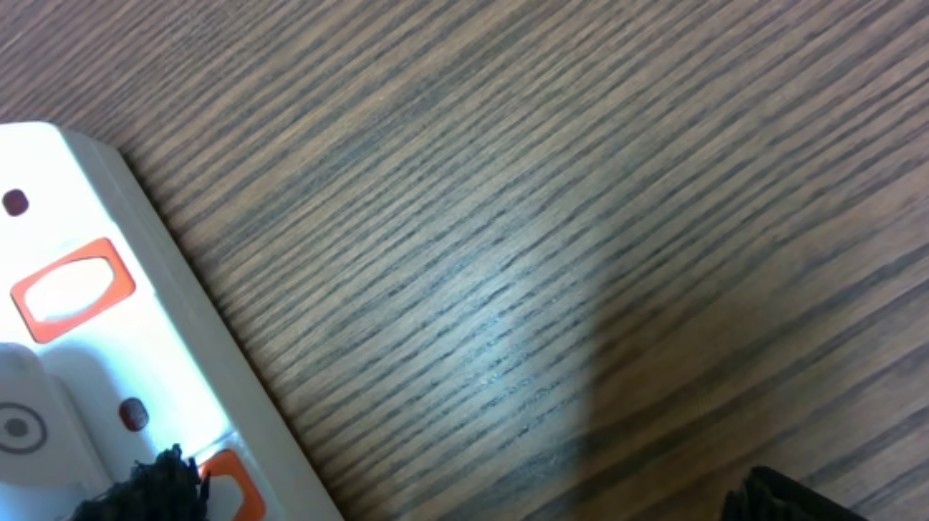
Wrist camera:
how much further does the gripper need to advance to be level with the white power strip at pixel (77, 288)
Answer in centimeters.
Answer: About 3.0 centimeters.
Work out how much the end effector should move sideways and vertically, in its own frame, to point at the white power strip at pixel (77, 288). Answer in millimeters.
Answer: 85 millimeters to the left, then 26 millimeters up.
